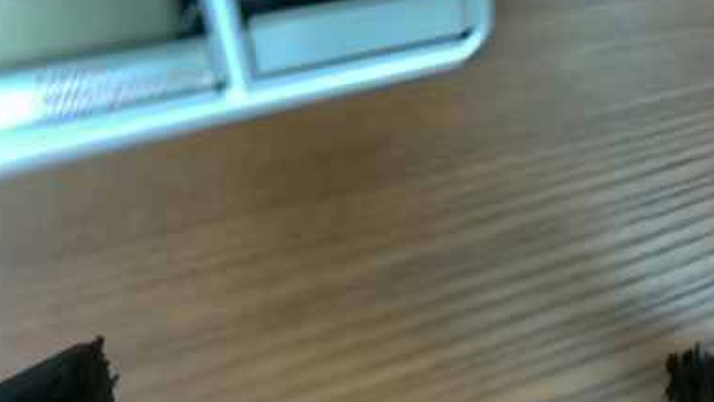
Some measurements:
Prompt: From this vantage point, how far off is pixel (x=432, y=223)? (Unit: mm)
Response: 208 millimeters.

Prompt: Next, the distance between pixel (x=247, y=247) and pixel (x=690, y=249). (Unit: mm)
Response: 178 millimeters.

Prompt: What depth would a depth sensor at the camera report for pixel (x=690, y=249)? (Unit: mm)
Response: 241 millimeters.

Prompt: From pixel (x=432, y=223), how far is pixel (x=288, y=201)? (Unit: mm)
Response: 50 millimeters.

